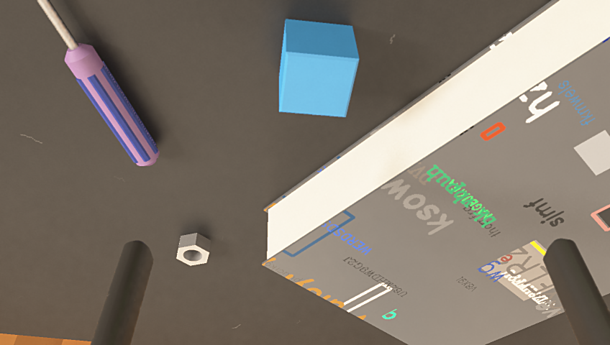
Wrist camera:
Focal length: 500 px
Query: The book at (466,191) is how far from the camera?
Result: 20.2cm
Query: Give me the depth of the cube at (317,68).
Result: 17.2cm
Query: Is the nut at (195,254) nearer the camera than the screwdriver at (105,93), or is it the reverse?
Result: the screwdriver
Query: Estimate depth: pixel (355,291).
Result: 25.0cm
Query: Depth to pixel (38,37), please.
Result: 18.7cm
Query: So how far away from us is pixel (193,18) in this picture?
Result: 18.4cm
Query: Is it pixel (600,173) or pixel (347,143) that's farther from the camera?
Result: pixel (347,143)
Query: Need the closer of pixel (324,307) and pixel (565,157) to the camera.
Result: pixel (565,157)
